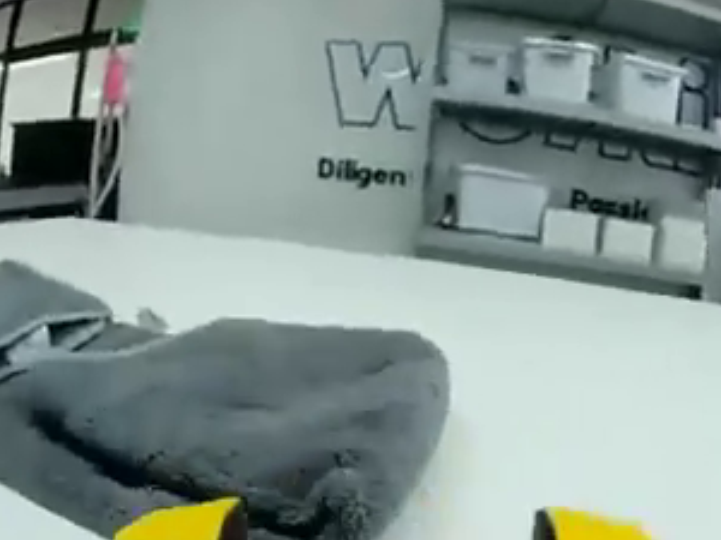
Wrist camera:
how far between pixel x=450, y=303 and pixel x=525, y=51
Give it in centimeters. 156.1cm or so.
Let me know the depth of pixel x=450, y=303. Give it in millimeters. 568mm.
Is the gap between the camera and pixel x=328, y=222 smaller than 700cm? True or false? True
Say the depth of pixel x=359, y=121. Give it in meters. I'd estimate 2.537m.
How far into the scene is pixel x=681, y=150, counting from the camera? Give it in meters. Close to 2.194m.
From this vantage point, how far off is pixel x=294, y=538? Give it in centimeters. I'd estimate 13.5cm.
